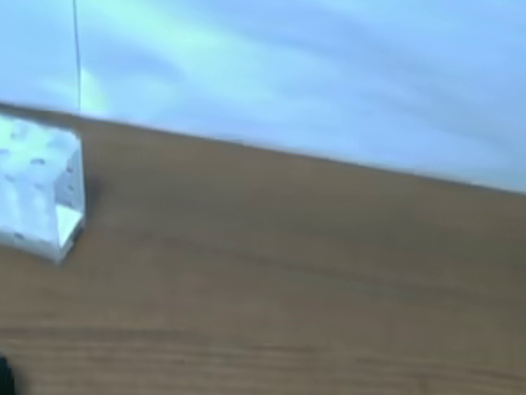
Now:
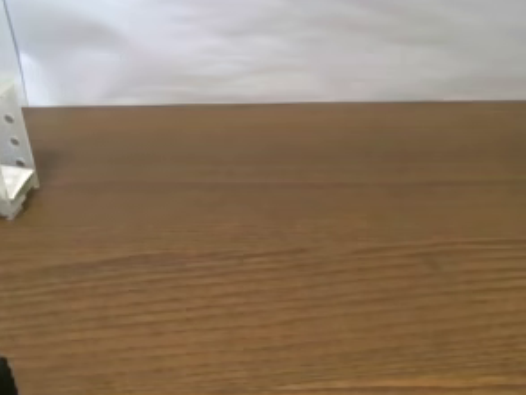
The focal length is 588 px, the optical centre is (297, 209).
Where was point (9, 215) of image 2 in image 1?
[57, 260]
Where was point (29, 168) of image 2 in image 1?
[79, 211]
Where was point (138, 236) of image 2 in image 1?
[170, 306]
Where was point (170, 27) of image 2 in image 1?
[229, 76]
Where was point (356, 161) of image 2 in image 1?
[377, 249]
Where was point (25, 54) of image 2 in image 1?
[86, 70]
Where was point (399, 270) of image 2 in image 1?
[394, 390]
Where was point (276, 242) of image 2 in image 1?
[291, 336]
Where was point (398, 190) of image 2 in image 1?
[408, 293]
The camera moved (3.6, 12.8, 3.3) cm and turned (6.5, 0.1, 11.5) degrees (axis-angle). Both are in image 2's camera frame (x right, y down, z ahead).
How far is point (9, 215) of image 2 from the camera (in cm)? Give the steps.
Match in image 1: (57, 260)
Lens distortion: small
Corrected for the turn = (57, 260) rotated by (-6.5, -0.1, -11.5) degrees = (73, 376)
Parallax in y = 376 - 215 = 161 px
Pixels from centre = 376 - 209 = 167 px
Depth = (focal length * move down - pixels from centre * move ahead) / parallax = (588 * 12.8 - 167 * 3.3) / 161 = (7526.4 - 551.1) / 161 = 6975.3 / 161 = 43.3 cm
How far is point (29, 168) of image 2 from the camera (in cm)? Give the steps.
Match in image 1: (79, 211)
Lens distortion: small
Corrected for the turn = (79, 211) rotated by (-6.5, -0.1, -11.5) degrees = (87, 322)
Parallax in y = 322 - 168 = 154 px
Pixels from centre = 322 - 209 = 113 px
Depth = (focal length * move down - pixels from centre * move ahead) / parallax = (588 * 12.8 - 113 * 3.3) / 154 = (7526.4 - 372.9) / 154 = 7153.5 / 154 = 46.5 cm
